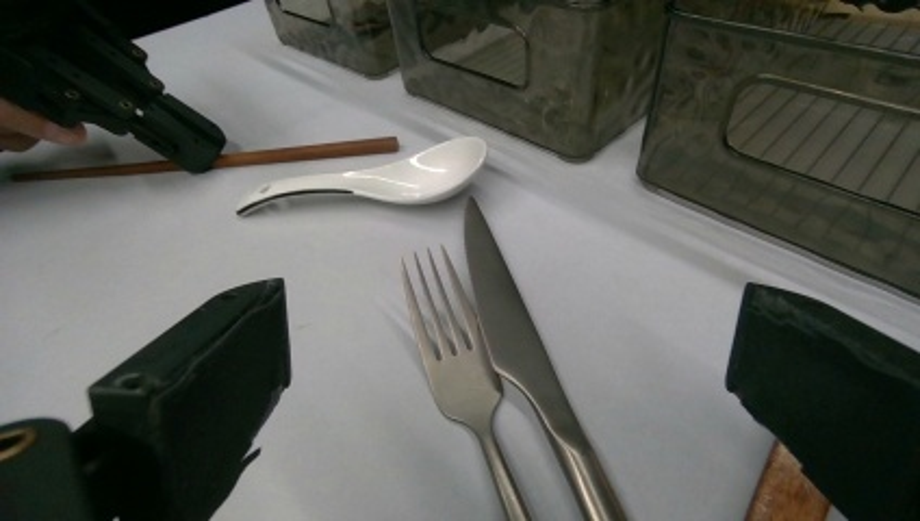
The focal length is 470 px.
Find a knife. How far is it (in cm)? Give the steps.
Position in the image: (521, 363)
Endpoints: (505, 378), (548, 358)
Size in the image = sqrt((548 - 505)**2 + (378 - 358)**2) = 47 px
Physical size ~ 1.6 cm
Depth = focal length * physical size / size in the image = 470 * 1.6 / 47 = 16.0 cm
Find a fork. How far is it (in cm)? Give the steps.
Position in the image: (465, 383)
Endpoints: (434, 400), (497, 376)
Size in the image = sqrt((497 - 434)**2 + (400 - 376)**2) = 67 px
Physical size ~ 2.3 cm
Depth = focal length * physical size / size in the image = 470 * 2.3 / 67 = 16.1 cm
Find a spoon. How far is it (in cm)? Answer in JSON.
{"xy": [419, 179], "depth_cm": 22.8}
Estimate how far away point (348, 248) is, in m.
0.218
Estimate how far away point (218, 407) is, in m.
0.064
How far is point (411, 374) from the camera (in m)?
0.168
